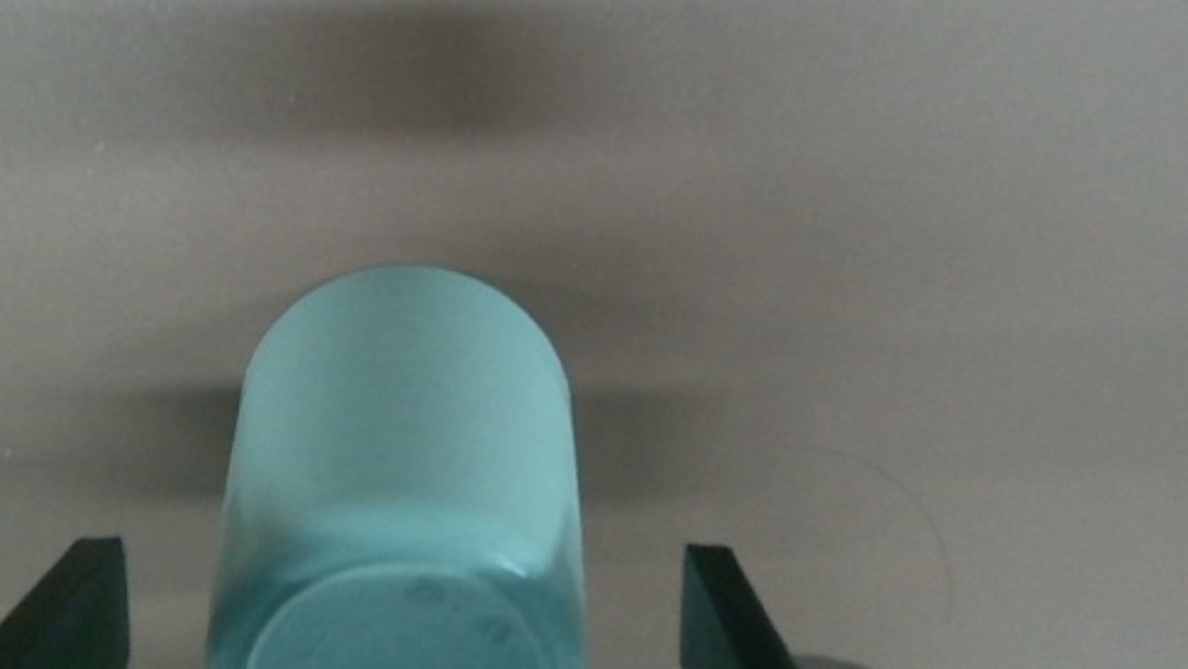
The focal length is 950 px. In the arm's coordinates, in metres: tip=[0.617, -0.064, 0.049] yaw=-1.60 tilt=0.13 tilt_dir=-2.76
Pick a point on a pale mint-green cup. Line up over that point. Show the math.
Pale mint-green cup: pixel (401, 550)
Where the gripper would land: (414, 567)
Error right in the picture ≈ -0.002 m
Error up in the picture ≈ 0.022 m
Picture right, in the arm's axes = (cos(yaw), sin(yaw)) = (cos(-1.60), sin(-1.60)) = (-0.029, -1.000)
Picture up, in the arm's axes = (-sin(yaw), cos(yaw)) = (1.000, -0.029)
Move = error right * picture right + error up * picture up = -0.002 * (-0.029, -1.000) + 0.022 * (1.000, -0.029) = (0.022, 0.001) m
Target = tip + move = (0.617, -0.064) + (0.022, 0.001) = (0.639, -0.063) m
Length of the move = sqrt(0.022^2 + 0.001^2) = 0.022 m
Already lined up (within 0.02 m)? 0.022 >= 0.02, so no
